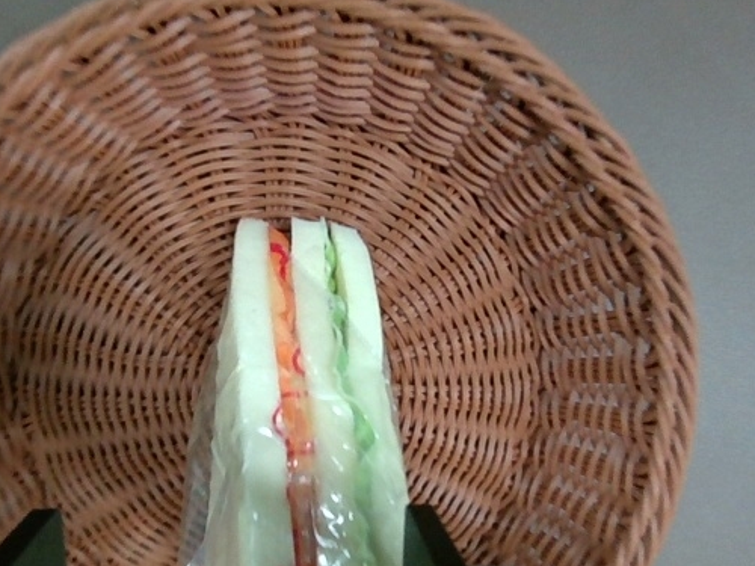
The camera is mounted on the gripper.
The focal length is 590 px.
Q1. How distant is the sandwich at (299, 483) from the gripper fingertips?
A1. 15mm

